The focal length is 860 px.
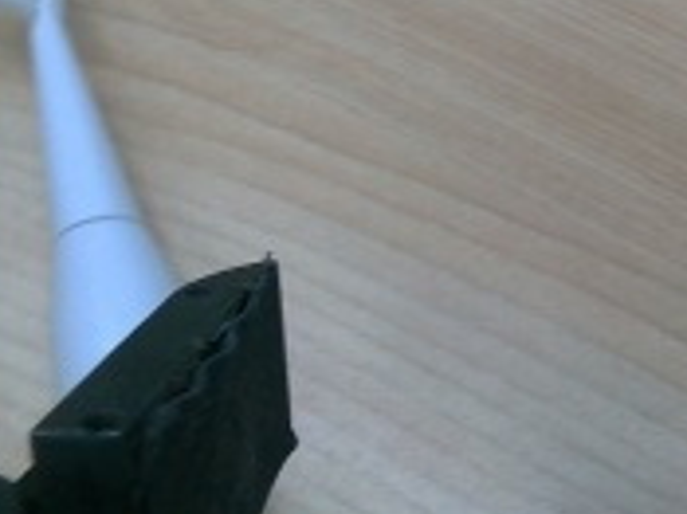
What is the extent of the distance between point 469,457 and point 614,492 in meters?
0.026

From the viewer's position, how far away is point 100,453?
0.067 meters

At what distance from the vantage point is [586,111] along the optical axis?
0.590ft

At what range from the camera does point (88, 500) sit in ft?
0.223

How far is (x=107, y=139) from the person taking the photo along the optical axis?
0.561 ft

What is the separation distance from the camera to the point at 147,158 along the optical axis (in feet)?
0.602

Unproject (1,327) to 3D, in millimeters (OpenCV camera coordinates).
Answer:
(-59, 13, 167)

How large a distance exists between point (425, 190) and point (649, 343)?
5.4cm

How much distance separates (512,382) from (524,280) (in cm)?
2.1

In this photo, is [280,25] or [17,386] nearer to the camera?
[17,386]

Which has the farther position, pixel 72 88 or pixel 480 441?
pixel 72 88

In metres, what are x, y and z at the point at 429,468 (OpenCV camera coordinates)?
(0.015, 0.036, 0.146)

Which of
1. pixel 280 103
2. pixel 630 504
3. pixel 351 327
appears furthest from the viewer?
pixel 280 103

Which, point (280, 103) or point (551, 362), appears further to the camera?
point (280, 103)

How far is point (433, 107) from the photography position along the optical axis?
0.184m

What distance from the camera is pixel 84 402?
0.072 m

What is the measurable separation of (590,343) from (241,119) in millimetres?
87

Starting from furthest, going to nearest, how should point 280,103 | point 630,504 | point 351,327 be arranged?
point 280,103 > point 351,327 > point 630,504

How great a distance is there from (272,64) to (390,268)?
0.057m

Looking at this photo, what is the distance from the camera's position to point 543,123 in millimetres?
179

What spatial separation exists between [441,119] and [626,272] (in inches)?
2.04

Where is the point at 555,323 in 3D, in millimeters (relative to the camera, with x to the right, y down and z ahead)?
(40, 13, 157)

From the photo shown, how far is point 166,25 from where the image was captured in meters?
0.201
